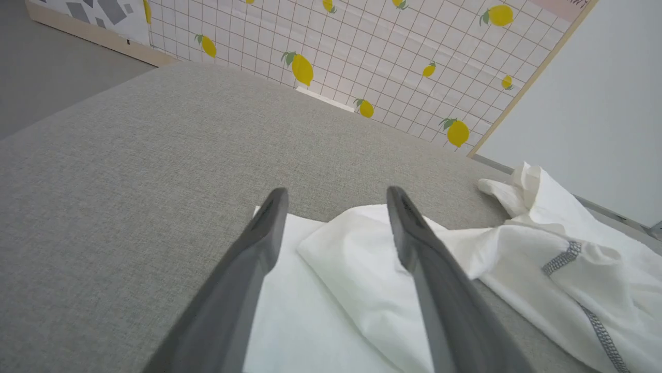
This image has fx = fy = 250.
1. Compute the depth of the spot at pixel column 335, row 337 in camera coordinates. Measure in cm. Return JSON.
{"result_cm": 15.5}
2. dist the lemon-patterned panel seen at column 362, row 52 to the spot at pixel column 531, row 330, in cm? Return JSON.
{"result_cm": 78.6}
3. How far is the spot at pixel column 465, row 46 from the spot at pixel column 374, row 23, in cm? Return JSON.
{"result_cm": 27.1}
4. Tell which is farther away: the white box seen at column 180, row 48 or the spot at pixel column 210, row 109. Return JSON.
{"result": null}
